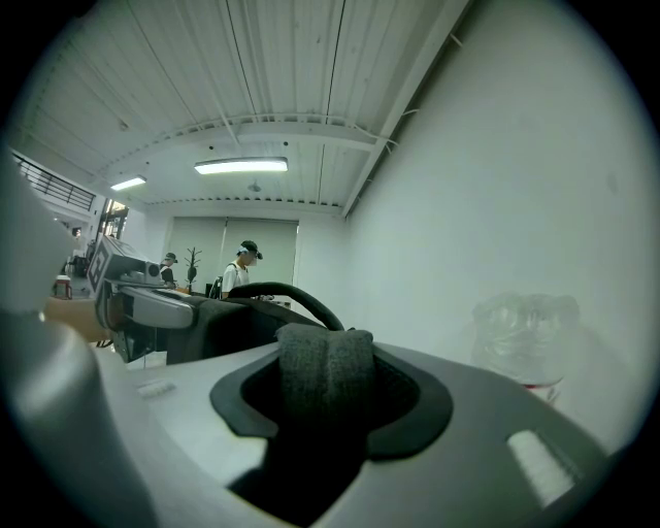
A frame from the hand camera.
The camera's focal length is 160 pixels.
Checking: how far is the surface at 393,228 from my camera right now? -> About 1.31 m.
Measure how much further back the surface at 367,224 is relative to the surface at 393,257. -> About 0.73 m.
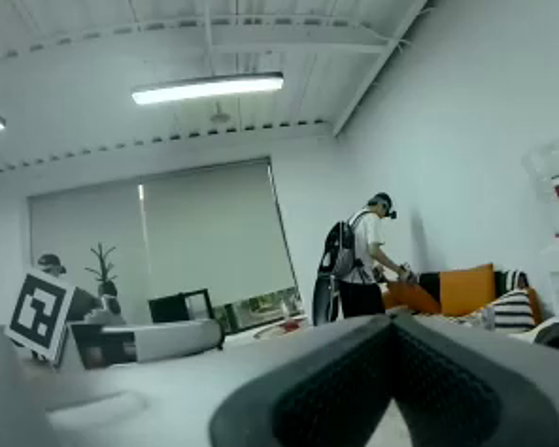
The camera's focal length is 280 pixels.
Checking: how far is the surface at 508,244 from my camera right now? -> About 1.41 m.
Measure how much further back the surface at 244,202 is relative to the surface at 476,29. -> About 2.72 m.
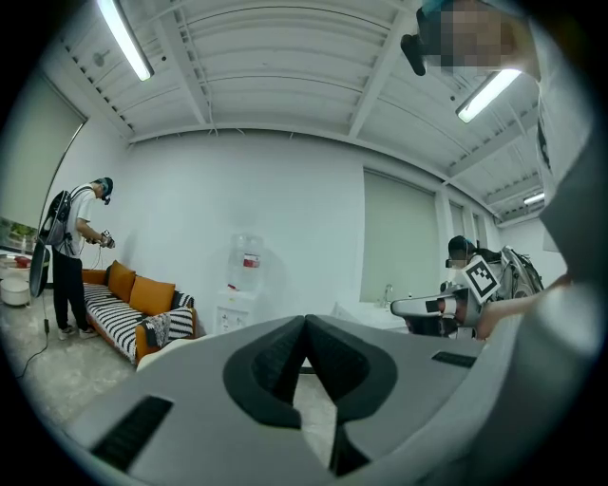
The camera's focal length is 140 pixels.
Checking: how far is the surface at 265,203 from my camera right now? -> About 1.41 m.
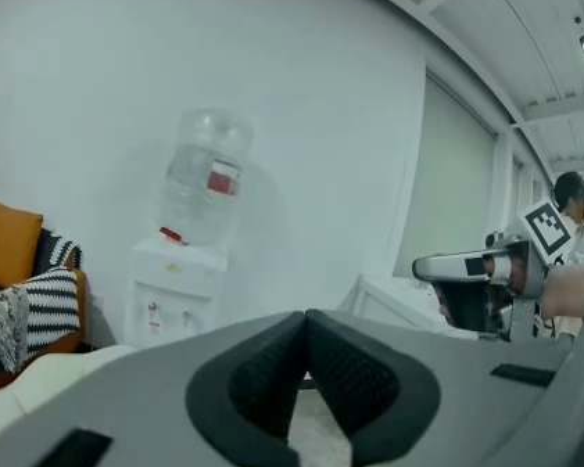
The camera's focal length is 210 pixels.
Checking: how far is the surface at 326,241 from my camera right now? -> About 1.05 m.
